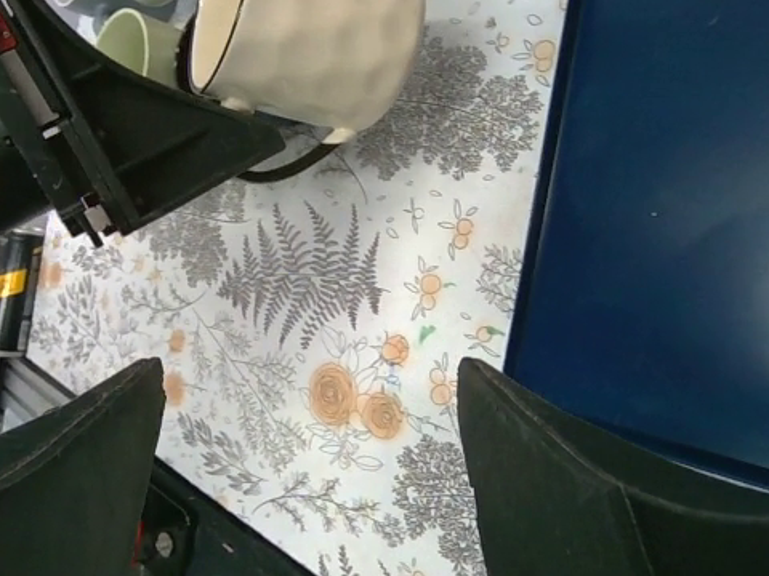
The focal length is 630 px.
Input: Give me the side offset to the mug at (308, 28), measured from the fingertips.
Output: left by 2 millimeters
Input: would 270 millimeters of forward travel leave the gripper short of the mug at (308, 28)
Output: no
